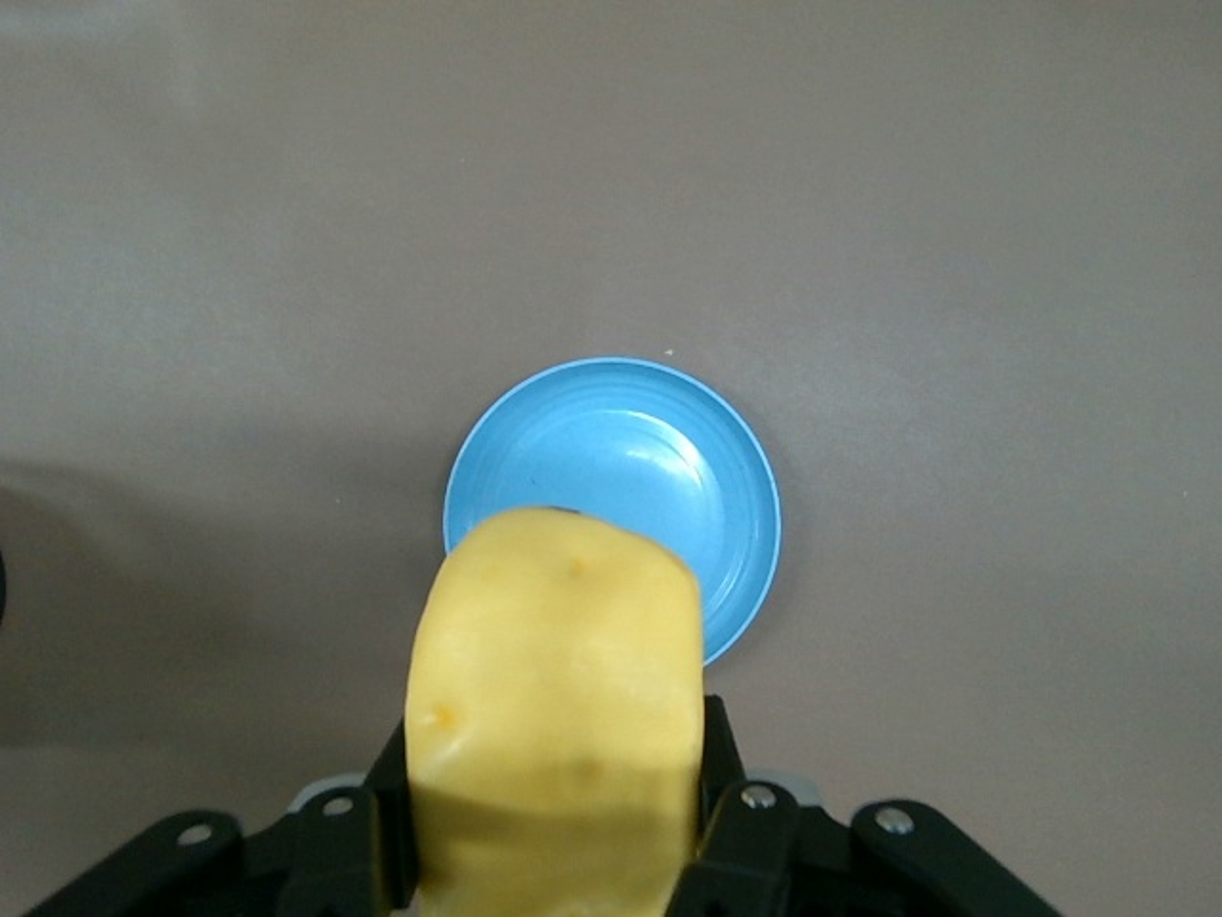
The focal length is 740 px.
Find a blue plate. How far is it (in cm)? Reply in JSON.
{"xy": [623, 488], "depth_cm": 44.6}
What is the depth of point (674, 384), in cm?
43.1
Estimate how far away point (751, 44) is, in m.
0.437
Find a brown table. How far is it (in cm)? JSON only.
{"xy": [955, 232], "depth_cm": 43.3}
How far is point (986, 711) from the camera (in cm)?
44.1
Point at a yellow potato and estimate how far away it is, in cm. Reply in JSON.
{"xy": [556, 717], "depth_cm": 12.1}
